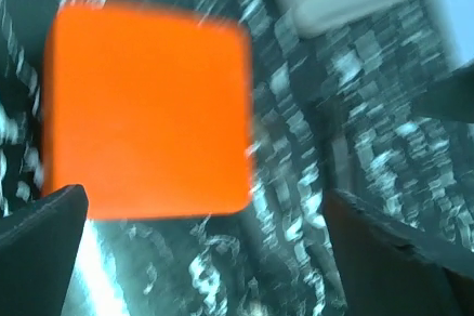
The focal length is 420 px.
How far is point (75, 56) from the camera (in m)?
0.34
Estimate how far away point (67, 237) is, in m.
0.13
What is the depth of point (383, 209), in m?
0.58
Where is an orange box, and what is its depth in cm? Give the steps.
Position in the image: (147, 86)
Endpoints: (44, 109), (251, 109)
Size in pixels = 251 - 44 = 207 px
Actual size: about 19.0 cm
Distance from the camera = focal length * actual size / size in pixels = 420 * 19.0 / 207 = 38.6 cm
